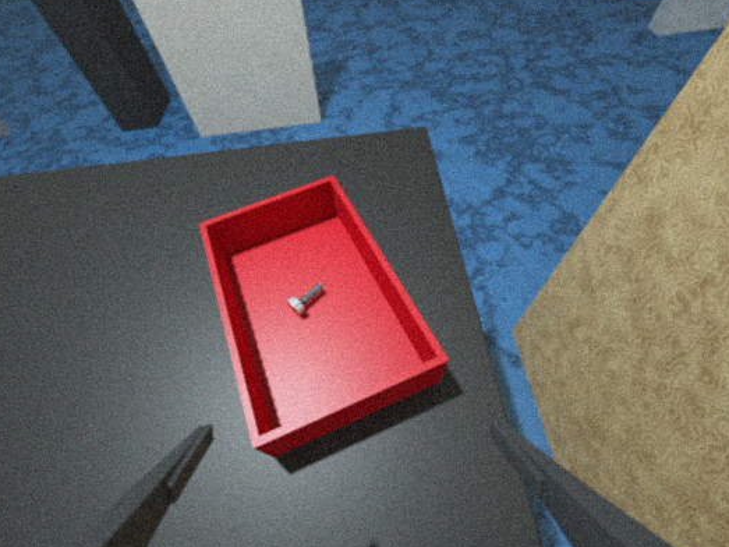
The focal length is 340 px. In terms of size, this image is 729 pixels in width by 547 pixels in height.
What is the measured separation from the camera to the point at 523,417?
0.970 meters

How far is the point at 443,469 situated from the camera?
10.04 inches

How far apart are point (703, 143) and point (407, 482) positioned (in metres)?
0.574

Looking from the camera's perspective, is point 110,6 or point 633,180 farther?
point 110,6

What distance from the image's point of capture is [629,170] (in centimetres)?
61.4

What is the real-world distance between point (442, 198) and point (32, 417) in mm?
478

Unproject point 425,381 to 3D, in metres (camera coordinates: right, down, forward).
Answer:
(0.049, 0.089, 0.274)

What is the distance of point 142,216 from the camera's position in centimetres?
43.9

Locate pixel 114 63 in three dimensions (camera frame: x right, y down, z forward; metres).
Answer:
(-1.253, -1.042, 1.704)

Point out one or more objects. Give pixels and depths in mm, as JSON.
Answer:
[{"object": "bolt", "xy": [304, 300], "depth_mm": 333}, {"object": "bin", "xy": [333, 325], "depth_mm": 328}]

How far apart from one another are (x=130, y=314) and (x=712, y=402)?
0.748 m

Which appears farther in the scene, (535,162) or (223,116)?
(223,116)

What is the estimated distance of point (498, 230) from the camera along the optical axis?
1.377 metres

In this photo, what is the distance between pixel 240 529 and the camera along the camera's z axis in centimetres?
23.6

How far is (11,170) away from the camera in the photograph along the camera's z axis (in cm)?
183.9

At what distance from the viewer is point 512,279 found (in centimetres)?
124.2

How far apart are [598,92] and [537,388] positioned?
5.477 ft
